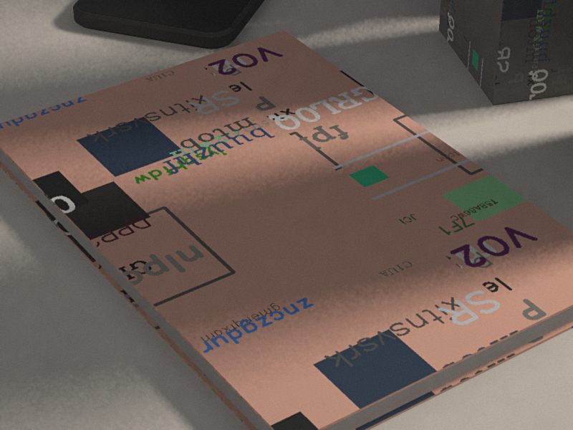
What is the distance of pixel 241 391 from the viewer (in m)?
0.446

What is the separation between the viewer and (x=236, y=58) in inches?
24.12

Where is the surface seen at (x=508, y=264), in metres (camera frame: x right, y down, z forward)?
(0.076, 0.017, 0.498)

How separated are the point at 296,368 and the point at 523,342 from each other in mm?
79

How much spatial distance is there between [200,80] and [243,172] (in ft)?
0.230

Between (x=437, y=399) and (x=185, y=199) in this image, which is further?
(x=185, y=199)

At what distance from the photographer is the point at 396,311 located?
0.477 meters

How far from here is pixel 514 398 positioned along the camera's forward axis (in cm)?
45.9

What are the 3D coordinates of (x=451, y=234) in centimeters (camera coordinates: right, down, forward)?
(5.8, 0.7, 51.1)

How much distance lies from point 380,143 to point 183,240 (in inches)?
3.75

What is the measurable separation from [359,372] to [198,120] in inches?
6.25

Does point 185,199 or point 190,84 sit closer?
point 185,199

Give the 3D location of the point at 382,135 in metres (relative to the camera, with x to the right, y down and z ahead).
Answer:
(0.037, -0.031, 0.564)

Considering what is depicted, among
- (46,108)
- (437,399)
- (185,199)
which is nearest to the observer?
(437,399)

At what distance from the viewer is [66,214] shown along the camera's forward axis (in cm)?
52.1

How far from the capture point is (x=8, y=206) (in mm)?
544

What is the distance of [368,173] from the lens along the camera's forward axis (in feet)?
1.779

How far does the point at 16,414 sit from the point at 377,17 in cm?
29.0

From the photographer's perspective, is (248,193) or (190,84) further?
(190,84)

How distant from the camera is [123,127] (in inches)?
22.38

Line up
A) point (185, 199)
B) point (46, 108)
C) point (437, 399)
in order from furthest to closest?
point (46, 108)
point (185, 199)
point (437, 399)

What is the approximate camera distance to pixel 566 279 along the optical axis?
491 mm

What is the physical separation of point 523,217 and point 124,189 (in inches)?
5.71
